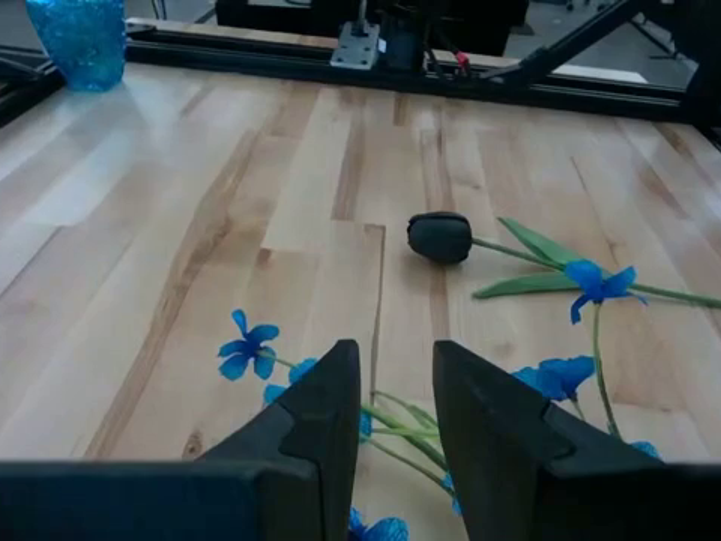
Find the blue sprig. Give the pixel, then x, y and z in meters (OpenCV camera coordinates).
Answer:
(561, 374), at (0.085, 0.044, 0.207)

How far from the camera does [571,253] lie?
34.7 centimetres

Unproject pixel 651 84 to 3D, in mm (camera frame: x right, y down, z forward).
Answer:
(363, -232, 609)

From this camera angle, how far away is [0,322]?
27.2 cm

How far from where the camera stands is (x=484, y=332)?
11.82 inches

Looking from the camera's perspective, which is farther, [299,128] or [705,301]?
[299,128]

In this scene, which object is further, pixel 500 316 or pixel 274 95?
pixel 274 95

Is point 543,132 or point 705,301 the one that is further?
point 543,132

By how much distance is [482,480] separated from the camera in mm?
77

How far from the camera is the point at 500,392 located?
0.258 feet

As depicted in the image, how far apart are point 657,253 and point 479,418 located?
0.372m

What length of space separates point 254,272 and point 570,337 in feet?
0.677

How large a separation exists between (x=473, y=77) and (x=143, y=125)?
0.371 m

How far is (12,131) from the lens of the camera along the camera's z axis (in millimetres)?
436

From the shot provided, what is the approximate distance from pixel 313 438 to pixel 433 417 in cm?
20.2

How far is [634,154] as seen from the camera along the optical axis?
1.673ft

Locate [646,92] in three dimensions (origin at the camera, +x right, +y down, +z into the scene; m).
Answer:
(0.351, -0.218, 0.598)

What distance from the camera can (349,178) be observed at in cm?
42.5
